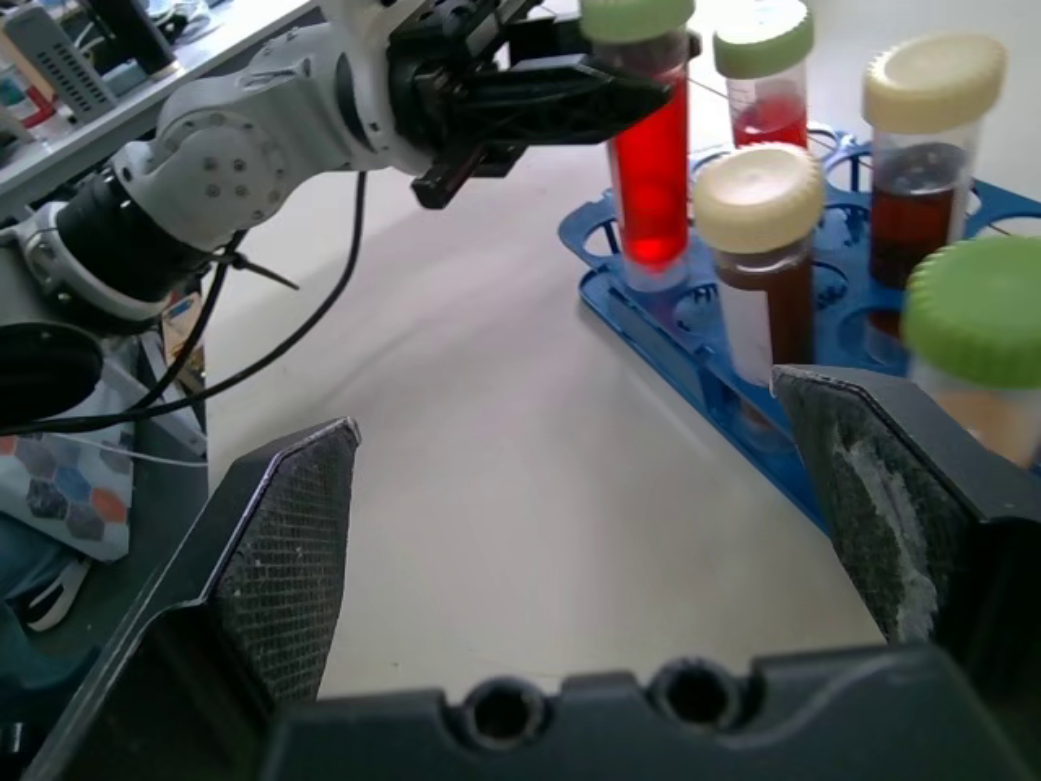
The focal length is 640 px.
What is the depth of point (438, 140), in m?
0.241
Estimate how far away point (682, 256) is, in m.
0.260
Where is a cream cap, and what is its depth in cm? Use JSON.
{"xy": [757, 199], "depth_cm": 16.7}
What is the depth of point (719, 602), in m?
0.218
